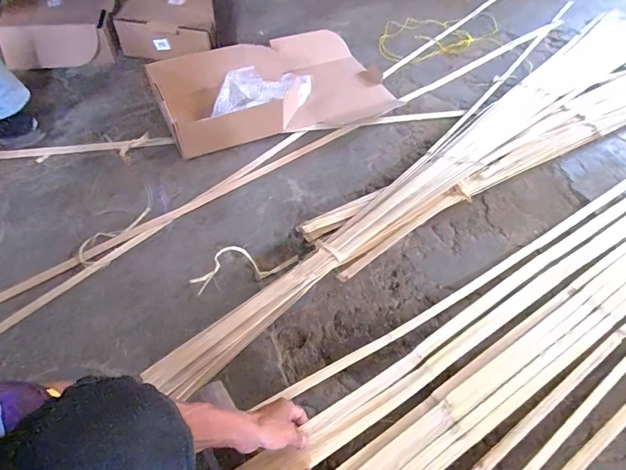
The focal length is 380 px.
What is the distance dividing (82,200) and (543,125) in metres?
1.114

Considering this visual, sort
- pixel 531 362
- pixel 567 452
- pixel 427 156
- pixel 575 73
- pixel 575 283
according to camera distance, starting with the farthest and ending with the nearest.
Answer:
pixel 575 73 > pixel 427 156 > pixel 575 283 > pixel 531 362 > pixel 567 452

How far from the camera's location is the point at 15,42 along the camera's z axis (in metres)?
0.941

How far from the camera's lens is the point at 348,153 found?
0.966m

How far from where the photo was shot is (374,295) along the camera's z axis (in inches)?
29.53

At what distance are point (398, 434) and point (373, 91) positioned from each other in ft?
2.870

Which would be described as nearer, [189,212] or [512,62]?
[189,212]

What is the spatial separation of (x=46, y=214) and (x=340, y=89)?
31.02 inches

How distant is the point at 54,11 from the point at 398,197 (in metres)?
1.066

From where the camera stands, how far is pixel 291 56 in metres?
1.089

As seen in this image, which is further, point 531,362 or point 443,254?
point 443,254

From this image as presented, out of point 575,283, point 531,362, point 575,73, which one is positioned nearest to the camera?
point 531,362

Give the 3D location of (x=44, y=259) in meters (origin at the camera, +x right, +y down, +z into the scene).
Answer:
(-0.506, 0.046, 0.724)

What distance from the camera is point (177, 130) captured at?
0.853 meters

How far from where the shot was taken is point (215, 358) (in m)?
0.593

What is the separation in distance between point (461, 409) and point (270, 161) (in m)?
0.651

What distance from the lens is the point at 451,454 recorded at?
0.554m

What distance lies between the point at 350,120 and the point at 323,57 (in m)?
0.243

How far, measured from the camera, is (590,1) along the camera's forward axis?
142.0 cm

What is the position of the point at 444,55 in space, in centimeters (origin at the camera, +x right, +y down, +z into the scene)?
(41.3, -56.2, 121.1)

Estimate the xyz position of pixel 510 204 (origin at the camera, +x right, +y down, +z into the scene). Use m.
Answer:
(0.459, -0.070, 0.898)

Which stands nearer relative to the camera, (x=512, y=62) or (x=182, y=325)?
(x=182, y=325)

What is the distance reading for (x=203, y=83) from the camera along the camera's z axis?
1016mm
